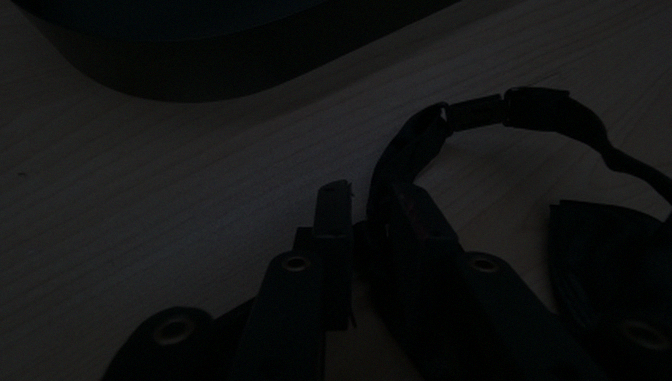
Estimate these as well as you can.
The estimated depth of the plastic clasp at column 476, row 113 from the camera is 10.3 centimetres.
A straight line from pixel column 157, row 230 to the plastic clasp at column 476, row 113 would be 10.7 centimetres long.
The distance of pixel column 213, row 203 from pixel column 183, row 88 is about 4.5 centimetres.
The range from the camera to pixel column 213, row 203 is 11.7 centimetres.
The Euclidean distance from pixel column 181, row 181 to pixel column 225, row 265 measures 3.5 centimetres.
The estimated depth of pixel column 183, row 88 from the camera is 12.4 centimetres.
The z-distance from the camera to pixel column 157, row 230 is 11.3 centimetres.
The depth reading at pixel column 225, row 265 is 10.9 centimetres.
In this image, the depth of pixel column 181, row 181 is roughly 11.9 centimetres.
